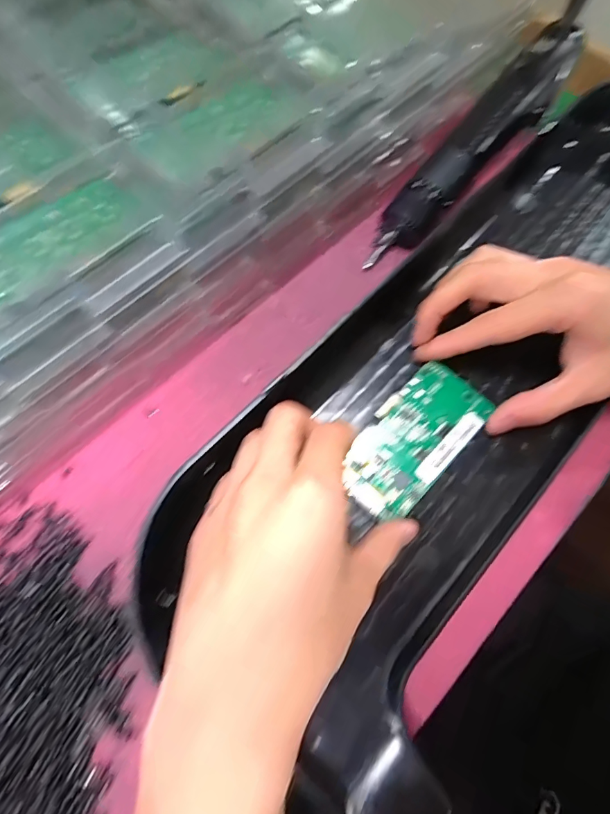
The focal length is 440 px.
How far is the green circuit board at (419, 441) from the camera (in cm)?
25.0
